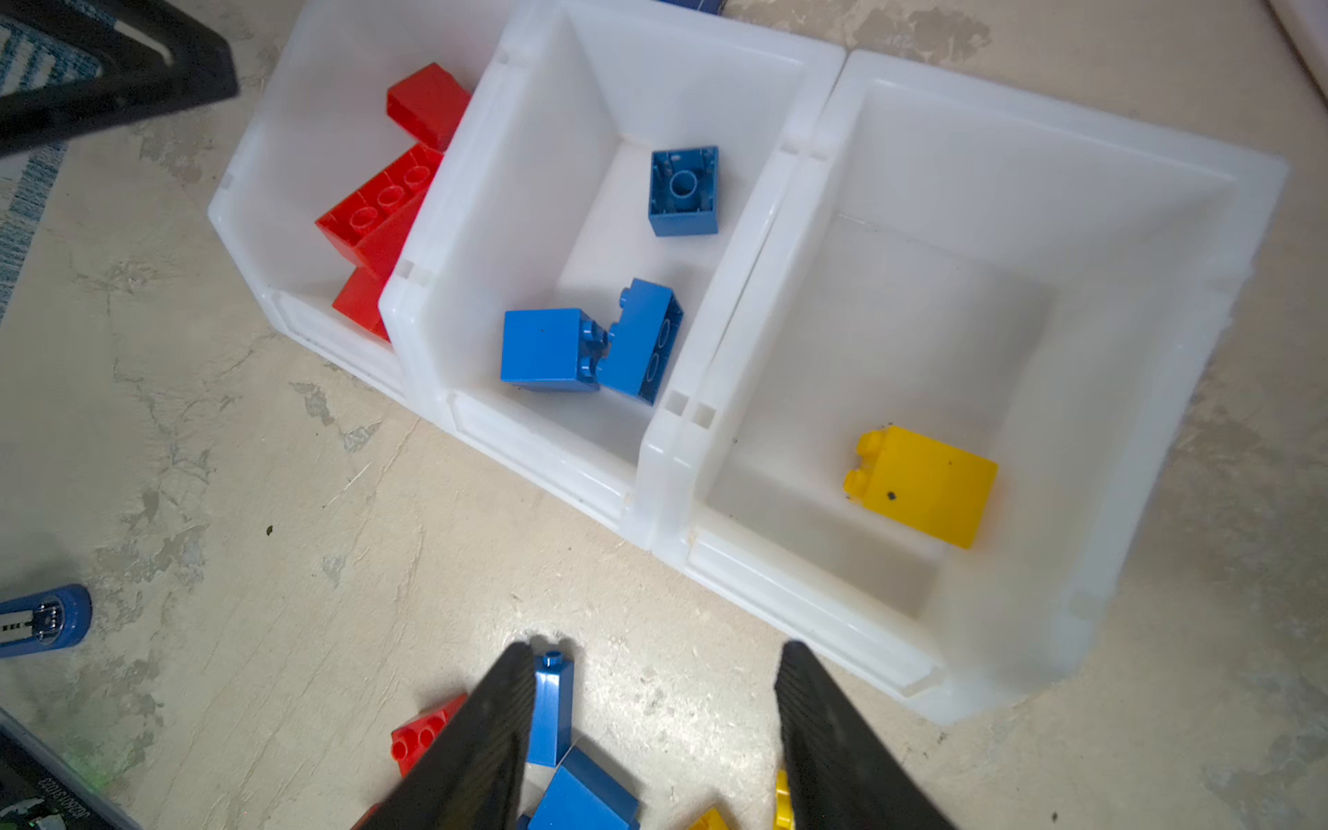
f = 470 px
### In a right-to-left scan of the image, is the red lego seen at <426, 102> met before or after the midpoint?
after

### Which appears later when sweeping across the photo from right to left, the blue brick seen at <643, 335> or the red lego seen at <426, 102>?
the red lego

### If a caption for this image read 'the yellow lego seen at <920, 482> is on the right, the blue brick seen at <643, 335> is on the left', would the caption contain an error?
no

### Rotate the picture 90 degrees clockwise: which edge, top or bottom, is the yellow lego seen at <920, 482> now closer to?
bottom

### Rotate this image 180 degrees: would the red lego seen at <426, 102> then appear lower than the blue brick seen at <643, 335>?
yes

